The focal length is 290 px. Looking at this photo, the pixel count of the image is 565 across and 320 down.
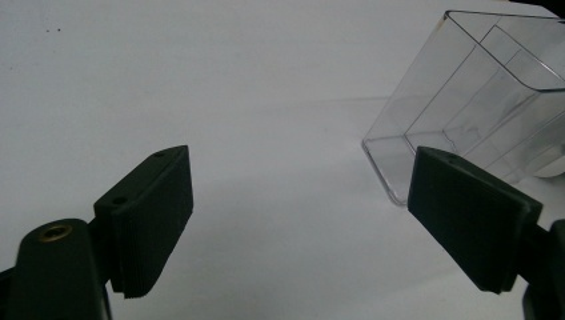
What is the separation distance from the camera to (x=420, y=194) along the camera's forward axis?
4.08 inches

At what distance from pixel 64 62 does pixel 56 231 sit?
0.658 ft

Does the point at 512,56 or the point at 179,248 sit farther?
the point at 512,56

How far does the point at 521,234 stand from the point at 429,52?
11.8 cm

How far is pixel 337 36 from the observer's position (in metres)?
0.314

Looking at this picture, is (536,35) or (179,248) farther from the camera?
(536,35)

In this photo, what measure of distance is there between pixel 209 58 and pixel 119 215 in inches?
8.22

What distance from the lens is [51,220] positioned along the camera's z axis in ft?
0.475

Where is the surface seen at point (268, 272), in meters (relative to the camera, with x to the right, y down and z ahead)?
(-0.007, 0.060, 0.153)

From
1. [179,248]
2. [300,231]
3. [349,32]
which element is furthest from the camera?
[349,32]

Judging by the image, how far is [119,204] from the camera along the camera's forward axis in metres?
0.067

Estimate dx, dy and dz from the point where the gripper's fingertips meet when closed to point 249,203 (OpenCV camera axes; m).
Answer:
(-0.030, 0.020, 0.061)

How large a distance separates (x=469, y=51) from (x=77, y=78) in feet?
0.798

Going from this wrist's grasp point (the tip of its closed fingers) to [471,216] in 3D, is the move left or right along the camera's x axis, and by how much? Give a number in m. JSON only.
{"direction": "right", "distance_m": 0.043}

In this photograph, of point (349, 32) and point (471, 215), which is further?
point (349, 32)

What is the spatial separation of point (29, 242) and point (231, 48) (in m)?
0.232

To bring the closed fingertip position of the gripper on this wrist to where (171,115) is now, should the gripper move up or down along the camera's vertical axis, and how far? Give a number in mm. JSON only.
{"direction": "up", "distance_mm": 37}

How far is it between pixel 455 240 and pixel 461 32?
4.18 inches

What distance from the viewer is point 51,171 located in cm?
15.9

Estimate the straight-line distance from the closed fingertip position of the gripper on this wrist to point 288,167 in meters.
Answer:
0.084

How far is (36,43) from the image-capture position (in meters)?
0.213

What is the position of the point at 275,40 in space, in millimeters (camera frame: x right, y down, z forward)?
(-6, -117, 282)

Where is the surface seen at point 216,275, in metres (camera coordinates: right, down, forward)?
(-0.033, 0.059, 0.146)

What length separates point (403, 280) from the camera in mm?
166

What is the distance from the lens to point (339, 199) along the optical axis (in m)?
0.189

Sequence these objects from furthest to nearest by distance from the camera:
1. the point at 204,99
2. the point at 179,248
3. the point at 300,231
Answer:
the point at 204,99 > the point at 300,231 > the point at 179,248

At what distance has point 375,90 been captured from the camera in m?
0.269
